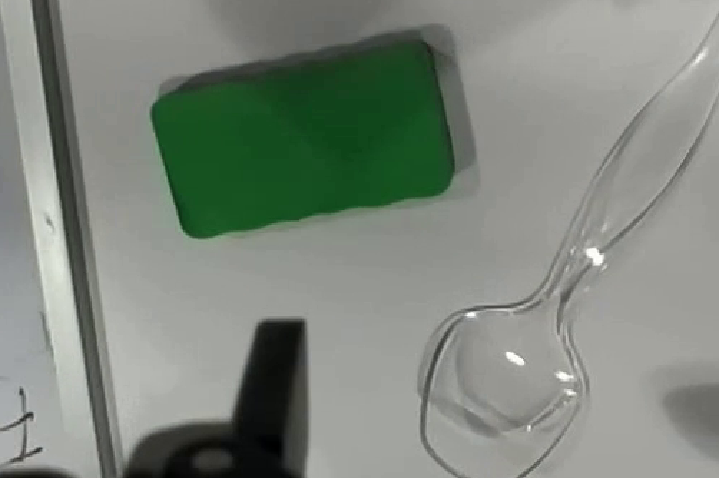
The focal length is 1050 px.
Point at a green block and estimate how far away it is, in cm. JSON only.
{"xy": [305, 140], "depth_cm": 37.7}
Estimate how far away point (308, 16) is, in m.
0.38
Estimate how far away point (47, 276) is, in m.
0.42
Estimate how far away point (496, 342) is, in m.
0.41
